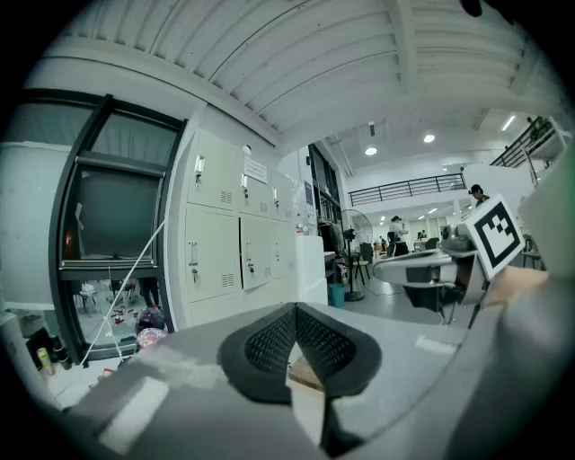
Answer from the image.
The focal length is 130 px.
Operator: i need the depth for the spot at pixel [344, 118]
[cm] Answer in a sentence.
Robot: The distance from the camera to the spot at pixel [344, 118] is 125.2 centimeters.
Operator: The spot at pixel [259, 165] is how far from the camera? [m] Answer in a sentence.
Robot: The distance between the lens and the spot at pixel [259, 165] is 0.916 meters.
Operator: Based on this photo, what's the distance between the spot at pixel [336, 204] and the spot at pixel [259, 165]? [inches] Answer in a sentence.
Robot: The spot at pixel [336, 204] and the spot at pixel [259, 165] are 187.8 inches apart.
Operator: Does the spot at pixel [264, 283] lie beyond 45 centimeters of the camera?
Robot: yes
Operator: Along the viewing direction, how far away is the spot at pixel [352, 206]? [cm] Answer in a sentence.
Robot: The range from the camera to the spot at pixel [352, 206] is 636.5 centimeters.
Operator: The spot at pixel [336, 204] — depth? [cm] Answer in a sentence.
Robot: The spot at pixel [336, 204] sits 518.0 centimeters from the camera.
